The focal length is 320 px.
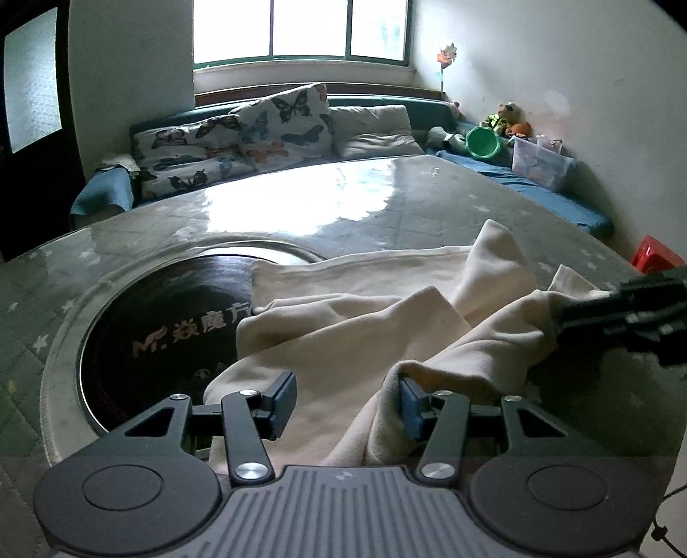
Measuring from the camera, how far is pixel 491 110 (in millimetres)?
2005

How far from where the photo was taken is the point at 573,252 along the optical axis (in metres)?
0.385

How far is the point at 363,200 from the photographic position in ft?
1.489

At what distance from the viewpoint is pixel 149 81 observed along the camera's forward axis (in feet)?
4.063

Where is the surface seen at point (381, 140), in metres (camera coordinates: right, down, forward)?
(0.211, -1.016, 1.803)

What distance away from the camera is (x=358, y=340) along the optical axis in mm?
213

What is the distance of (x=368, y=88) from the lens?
6.935 feet

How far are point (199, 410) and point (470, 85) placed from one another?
2.902 metres

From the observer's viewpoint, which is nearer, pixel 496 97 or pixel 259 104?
pixel 259 104

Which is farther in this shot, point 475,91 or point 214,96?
point 475,91

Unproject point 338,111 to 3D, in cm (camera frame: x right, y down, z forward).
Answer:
(-5.6, -119.6, 173.3)

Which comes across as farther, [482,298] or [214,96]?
[214,96]

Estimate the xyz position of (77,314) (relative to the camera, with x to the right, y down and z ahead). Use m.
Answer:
(-0.287, 0.011, 0.250)

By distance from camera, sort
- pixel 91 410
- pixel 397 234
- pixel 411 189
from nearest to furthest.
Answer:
1. pixel 91 410
2. pixel 397 234
3. pixel 411 189

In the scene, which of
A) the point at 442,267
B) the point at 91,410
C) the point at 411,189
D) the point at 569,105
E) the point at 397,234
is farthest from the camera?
the point at 569,105

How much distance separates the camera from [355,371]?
0.201 meters

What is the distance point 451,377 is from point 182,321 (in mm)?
223

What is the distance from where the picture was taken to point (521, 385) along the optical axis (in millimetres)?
179

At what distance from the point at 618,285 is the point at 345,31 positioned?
9.985ft

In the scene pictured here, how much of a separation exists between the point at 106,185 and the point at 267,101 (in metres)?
1.003

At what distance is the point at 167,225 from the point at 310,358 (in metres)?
0.332

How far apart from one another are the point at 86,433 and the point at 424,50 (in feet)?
11.179

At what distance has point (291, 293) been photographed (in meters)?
0.282
